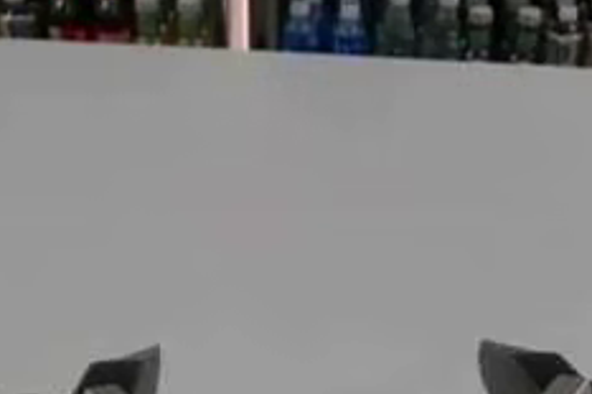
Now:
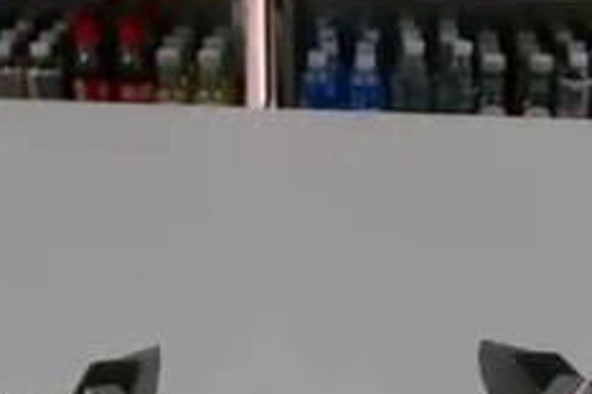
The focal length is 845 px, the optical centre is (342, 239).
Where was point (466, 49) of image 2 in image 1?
[453, 1]
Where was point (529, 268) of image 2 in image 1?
[506, 218]
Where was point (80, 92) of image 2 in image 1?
[55, 38]
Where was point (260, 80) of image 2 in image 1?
[242, 28]
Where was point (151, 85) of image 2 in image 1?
[128, 32]
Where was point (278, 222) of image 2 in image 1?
[243, 167]
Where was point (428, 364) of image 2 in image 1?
[394, 316]
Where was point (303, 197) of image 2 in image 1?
[272, 141]
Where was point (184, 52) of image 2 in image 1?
out of view
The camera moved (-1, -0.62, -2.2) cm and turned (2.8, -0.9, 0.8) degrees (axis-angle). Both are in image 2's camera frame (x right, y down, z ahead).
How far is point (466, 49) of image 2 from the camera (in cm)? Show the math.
Same point in image 1: (453, 1)
Lens distortion: small
Without the rotation = (453, 1) rotated by (-2.8, 0.9, -0.8) degrees = (462, 43)
Disparity in y = 43 − 49 = -6 px, too small to triangulate
Estimated depth ≈ 141.0 cm
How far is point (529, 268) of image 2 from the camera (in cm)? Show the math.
Same point in image 1: (506, 218)
Lens distortion: small
Without the rotation = (506, 218) rotated by (-2.8, 0.9, -0.8) degrees = (520, 257)
Disparity in y = 257 − 268 = -11 px
Pixels from centre = 257 − 239 = 18 px
Depth = (focal length × move down − pixels from centre × move ahead) ÷ disparity = (845 × (-0.62) − 18 × (-2.2)) ÷ (-11) = (-523.9 − (-39.6)) ÷ (-11) = -484.3 ÷ (-11) = 44.0 cm
